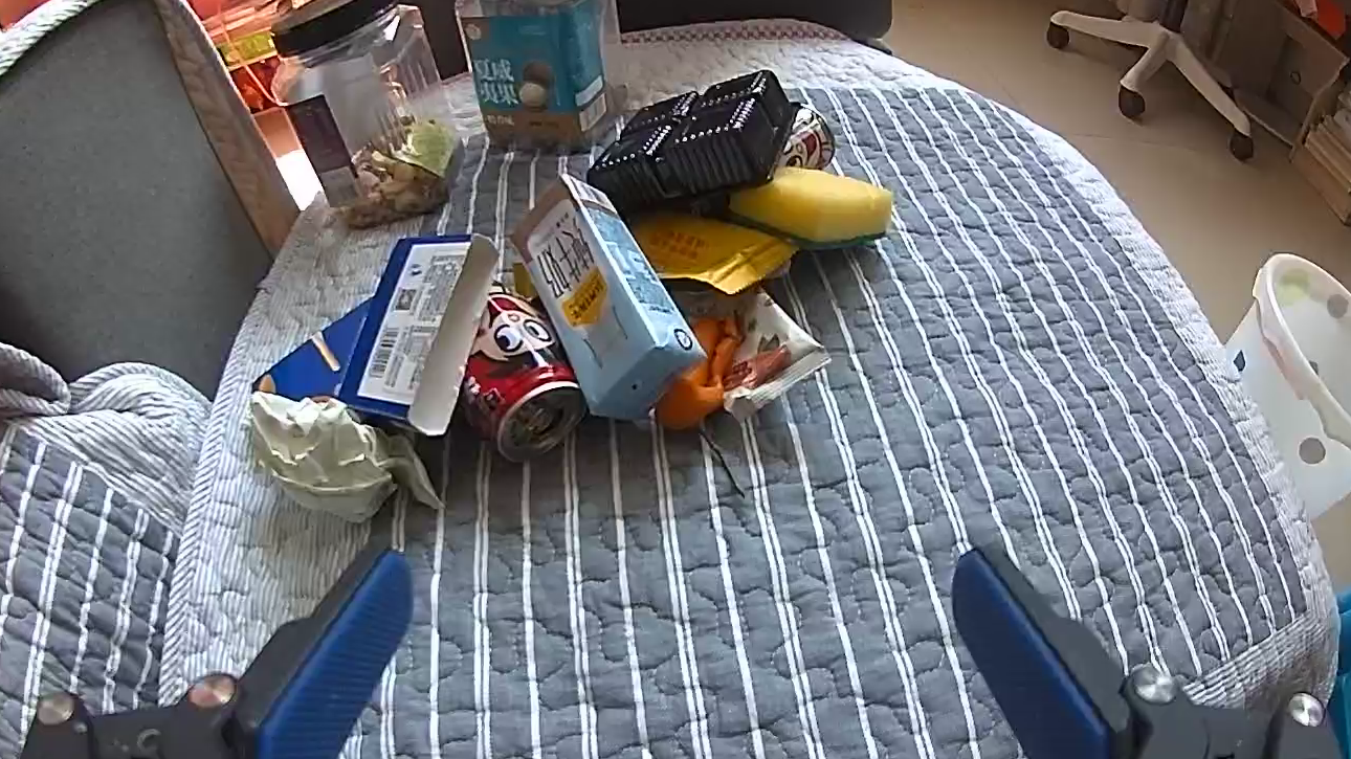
> In Hebrew reading order, which of the snack wrapper or the crumpled pale paper wad would be read first?
The snack wrapper
> If this photo were printed on thin paper, held up to a light and viewed from the back, on which side would the crumpled pale paper wad be: left or right?
Right
